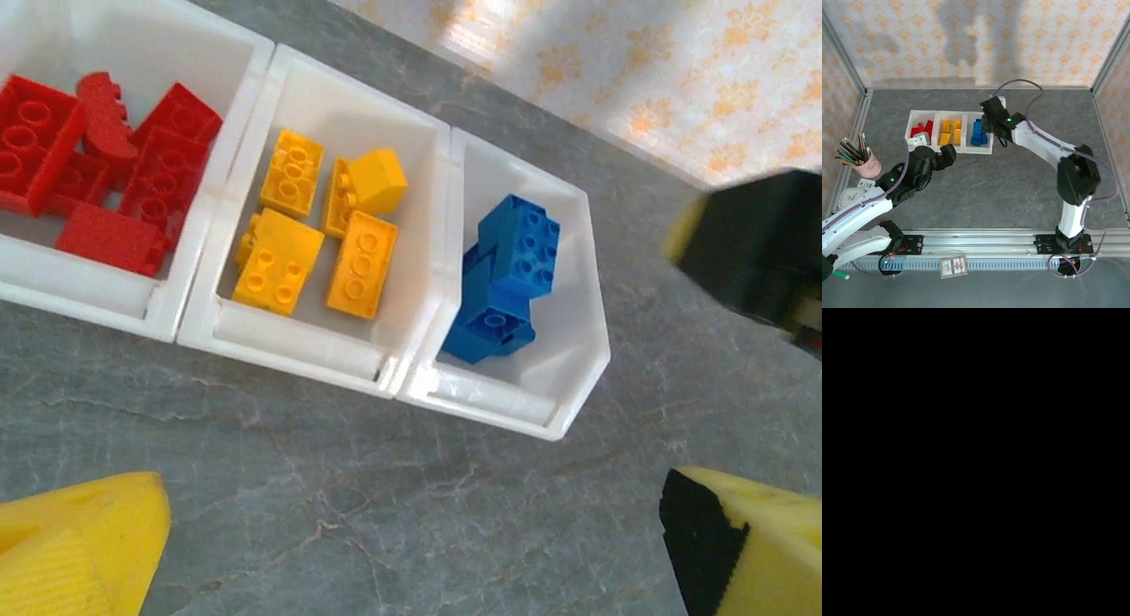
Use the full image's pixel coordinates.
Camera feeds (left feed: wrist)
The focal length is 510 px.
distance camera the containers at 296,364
26.5 cm.
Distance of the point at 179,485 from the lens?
24.5 cm.
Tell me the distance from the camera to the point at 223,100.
32.0 cm.
